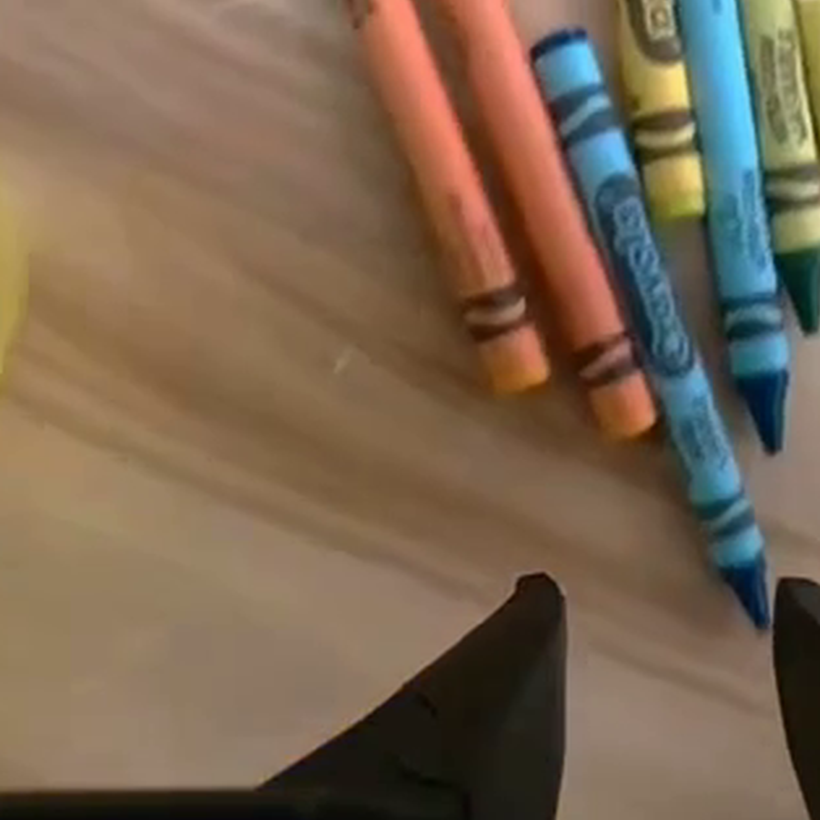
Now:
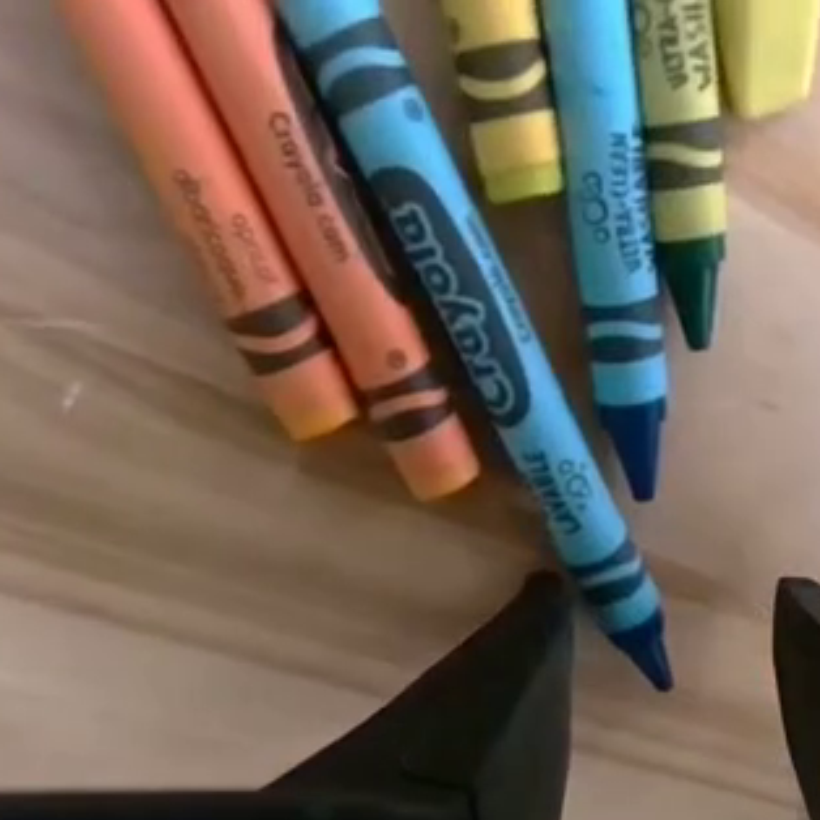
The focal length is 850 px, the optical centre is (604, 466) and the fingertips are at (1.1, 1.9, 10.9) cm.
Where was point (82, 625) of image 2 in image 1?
[299, 540]
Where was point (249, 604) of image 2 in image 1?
[444, 534]
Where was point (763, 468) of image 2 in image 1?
out of view
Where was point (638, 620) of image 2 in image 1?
[747, 557]
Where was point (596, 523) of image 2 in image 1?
[728, 467]
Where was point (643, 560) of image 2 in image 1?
[757, 514]
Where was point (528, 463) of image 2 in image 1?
[681, 416]
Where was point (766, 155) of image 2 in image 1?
out of view
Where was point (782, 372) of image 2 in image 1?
out of view
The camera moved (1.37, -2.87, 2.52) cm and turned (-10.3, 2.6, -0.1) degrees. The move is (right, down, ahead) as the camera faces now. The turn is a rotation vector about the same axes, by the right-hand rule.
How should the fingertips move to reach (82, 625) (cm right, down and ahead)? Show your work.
In image 1: (299, 540)
Lens distortion: small
Without the rotation = (299, 540) rotated by (10.3, -2.6, 0.1) degrees = (254, 386)
Disparity in y = 386 - 625 = -239 px
Pixels from centre = 386 - 466 = -80 px
Depth = (focal length × move down - pixels from centre × move ahead) / disparity = (850 × (-2.87) - (-80) × 2.52) / (-239) = (-2439.5 - (-201.6)) / (-239) = -2237.9 / (-239) = 9.4 cm
Right of the camera = (x - centre x) × depth / focal length = (82 - 604) × 9.4 / 850 = -5.8 cm
Down from the camera = (y - centre y) × depth / focal length = (625 - 466) × 9.4 / 850 = 1.8 cm
From the fingertips = (right, down, depth) - fingertips = (-5.8, 1.8, 9.4) - (1.1, 1.9, 10.9) = (-6.9, -0.1, -1.5) cm
Between the fingers? no
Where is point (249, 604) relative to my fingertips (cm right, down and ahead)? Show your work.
In image 1: (444, 534)
Lens distortion: small
Without the rotation = (444, 534) rotated by (10.3, -2.6, 0.1) degrees = (403, 380)
Disparity in y = 380 - 604 = -224 px
Pixels from centre = 380 - 466 = -86 px
Depth = (focal length × move down - pixels from centre × move ahead) / disparity = (850 × (-2.87) - (-86) × 2.52) / (-224) = (-2439.5 - (-216.72)) / (-224) = -2222.78 / (-224) = 9.9 cm
Right of the camera = (x - centre x) × depth / focal length = (249 - 604) × 9.9 / 850 = -4.1 cm
Down from the camera = (y - centre y) × depth / focal length = (604 - 466) × 9.9 / 850 = 1.6 cm
From the fingertips = (right, down, depth) - fingertips = (-4.1, 1.6, 9.9) - (1.1, 1.9, 10.9) = (-5.2, -0.3, -1.0) cm
Between the fingers? no
